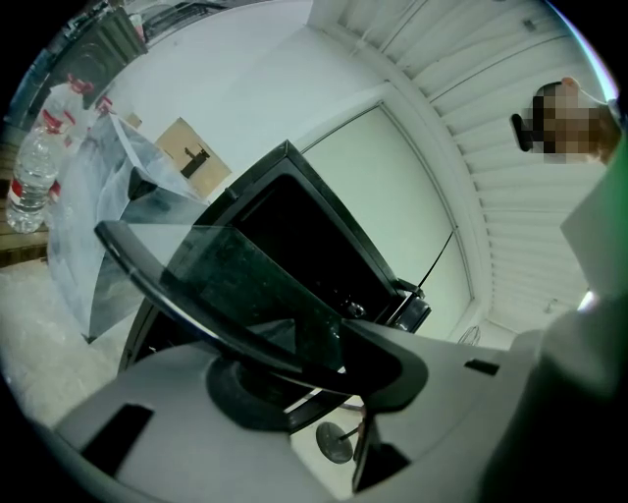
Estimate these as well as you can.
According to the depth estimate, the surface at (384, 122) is 1102 millimetres from the camera.
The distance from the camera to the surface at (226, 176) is 686 millimetres.
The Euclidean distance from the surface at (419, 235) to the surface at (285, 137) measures 1462 millimetres.
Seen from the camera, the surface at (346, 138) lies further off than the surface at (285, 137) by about 287 millimetres.
